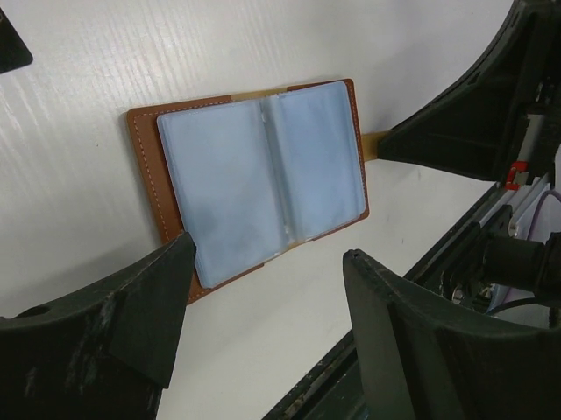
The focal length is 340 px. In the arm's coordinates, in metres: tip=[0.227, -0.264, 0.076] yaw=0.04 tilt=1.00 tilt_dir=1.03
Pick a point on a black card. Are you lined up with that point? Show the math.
Black card: at (16, 56)
Where the gripper would land if lowered vertically: (211, 242)
Error right in the image ≈ -0.080 m
Error up in the image ≈ 0.082 m
Image right, in the arm's axes = (cos(yaw), sin(yaw)) = (cos(0.04), sin(0.04)) = (0.999, 0.040)
Image up, in the arm's axes = (-sin(yaw), cos(yaw)) = (-0.040, 0.999)
Move = error right * image right + error up * image up = -0.080 * (0.999, 0.040) + 0.082 * (-0.040, 0.999) = (-0.083, 0.079) m
Goal = tip + move = (0.227, -0.264) + (-0.083, 0.079) = (0.144, -0.185) m
Length of the move = sqrt((-0.083)^2 + 0.079^2) = 0.115 m
Lined up (within 0.02 m)? 0.115 >= 0.02, so no
